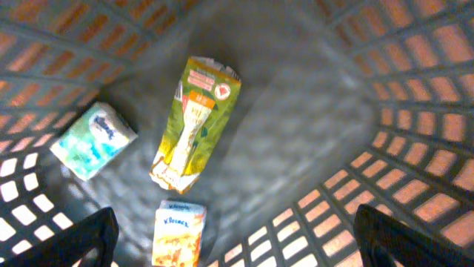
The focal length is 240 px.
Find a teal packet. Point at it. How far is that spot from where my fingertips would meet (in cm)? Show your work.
Where the fingertips would meet: at (235, 219), depth ≈ 9.5 cm
Teal packet: at (99, 134), depth ≈ 24.6 cm
Ahead = object depth - fingertip depth = 24.6 - 9.5 = 15.1 cm
Right of the fingertips ≈ -14.1 cm
Down from the fingertips ≈ -3.3 cm
Total distance = √(ahead² + right² + down²) = √(15.1² + (-14.1)² + (-3.3)²) = 20.9 cm
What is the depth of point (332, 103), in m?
0.264
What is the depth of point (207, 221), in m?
0.297
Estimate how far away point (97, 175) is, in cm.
28.6
